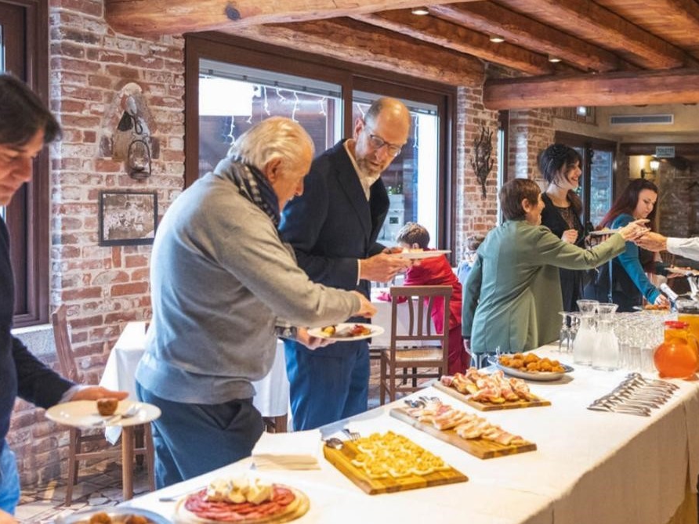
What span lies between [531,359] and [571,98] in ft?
17.2

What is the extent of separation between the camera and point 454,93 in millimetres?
8047

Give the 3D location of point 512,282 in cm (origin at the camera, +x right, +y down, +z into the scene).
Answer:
(71, 9, 368)

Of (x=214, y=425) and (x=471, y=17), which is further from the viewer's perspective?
(x=471, y=17)

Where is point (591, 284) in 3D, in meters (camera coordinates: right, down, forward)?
(1.44, 0.14, 5.04)

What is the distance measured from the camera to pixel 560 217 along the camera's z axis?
4.45 m

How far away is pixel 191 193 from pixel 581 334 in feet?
5.77

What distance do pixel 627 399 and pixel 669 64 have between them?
17.9 feet

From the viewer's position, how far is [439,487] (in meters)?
1.88

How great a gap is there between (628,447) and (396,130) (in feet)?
4.20

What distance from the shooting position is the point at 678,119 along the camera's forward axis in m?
11.4

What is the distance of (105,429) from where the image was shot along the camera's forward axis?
4.33m

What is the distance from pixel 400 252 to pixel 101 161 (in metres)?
2.12

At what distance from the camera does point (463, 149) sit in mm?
8071

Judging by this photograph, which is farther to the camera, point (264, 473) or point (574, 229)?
point (574, 229)

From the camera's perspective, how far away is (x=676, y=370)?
3022 millimetres

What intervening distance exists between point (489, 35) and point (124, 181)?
11.4 feet

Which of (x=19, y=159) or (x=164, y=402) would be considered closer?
(x=19, y=159)

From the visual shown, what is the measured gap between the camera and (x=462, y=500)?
71.4 inches

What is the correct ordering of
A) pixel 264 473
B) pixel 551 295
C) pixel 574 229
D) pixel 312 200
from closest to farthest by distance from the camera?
pixel 264 473, pixel 312 200, pixel 551 295, pixel 574 229

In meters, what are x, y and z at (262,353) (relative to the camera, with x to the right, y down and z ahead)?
(-0.22, 0.23, 2.15)

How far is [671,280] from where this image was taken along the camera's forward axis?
397 inches

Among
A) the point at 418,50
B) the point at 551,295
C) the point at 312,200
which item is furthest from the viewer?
the point at 418,50
